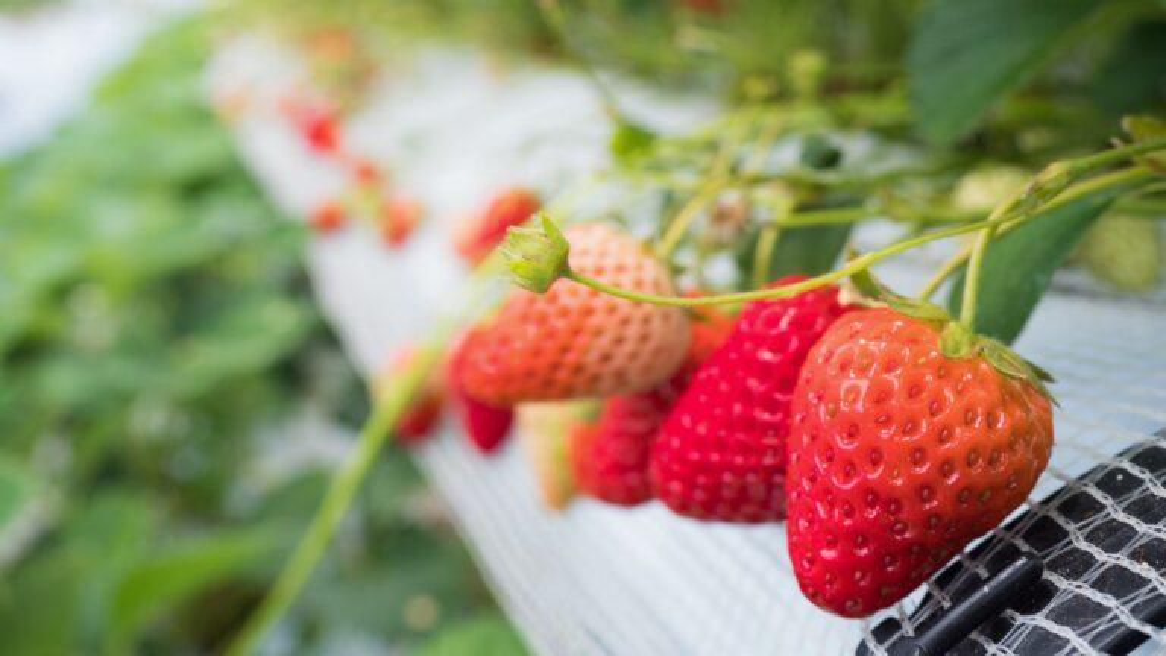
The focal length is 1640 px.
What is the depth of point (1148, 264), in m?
0.360
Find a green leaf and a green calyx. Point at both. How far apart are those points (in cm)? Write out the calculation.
Green leaf: pixel (1027, 266), depth ~ 27.2 cm
Green calyx: pixel (954, 333), depth ~ 23.4 cm
Difference in the image plane ~ 2.3 cm
Depth difference = 27.2 - 23.4 = 3.8 cm
Straight-line distance = sqrt(difference in the image plane**2 + depth difference**2) = sqrt(2.3**2 + 3.8**2) = 4.4 cm
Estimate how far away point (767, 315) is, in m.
0.271
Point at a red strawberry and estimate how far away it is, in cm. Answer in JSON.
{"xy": [901, 457], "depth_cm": 23.2}
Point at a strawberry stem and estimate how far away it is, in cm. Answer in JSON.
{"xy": [791, 287], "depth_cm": 22.9}
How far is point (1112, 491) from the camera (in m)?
0.252
